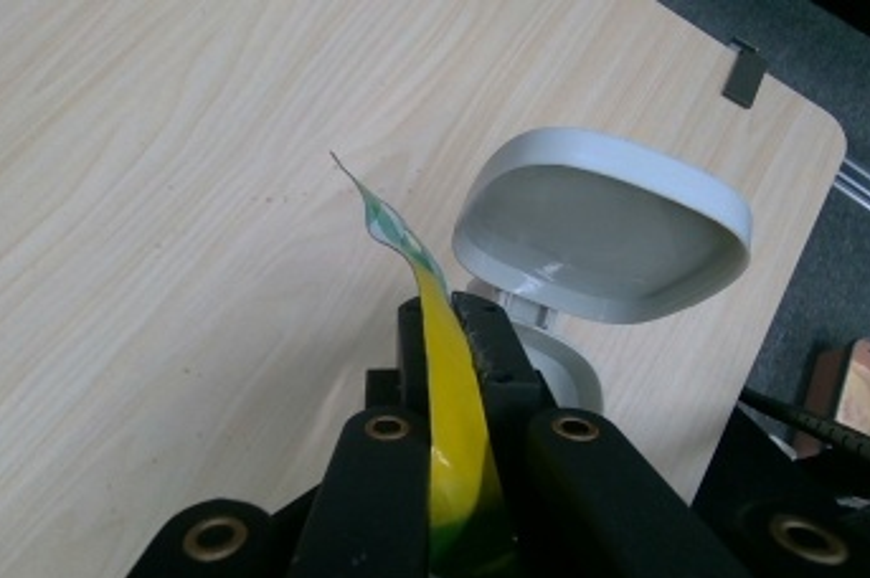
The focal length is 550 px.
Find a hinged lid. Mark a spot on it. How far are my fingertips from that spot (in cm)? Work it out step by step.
Where the fingertips would meet: at (448, 335), depth: about 11.2 cm
Hinged lid: at (602, 229), depth: about 15.4 cm
Forward = object depth - fingertip depth = 15.4 - 11.2 = 4.2 cm
Right of the fingertips: about 4.7 cm
Down from the fingertips: about -2.7 cm
Distance = sqrt(forward^2 + right^2 + down^2) = sqrt(4.2^2 + 4.7^2 + (-2.7)^2) = 6.9 cm
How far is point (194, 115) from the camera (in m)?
0.311
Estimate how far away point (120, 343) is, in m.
0.272
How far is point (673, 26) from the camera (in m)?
0.379
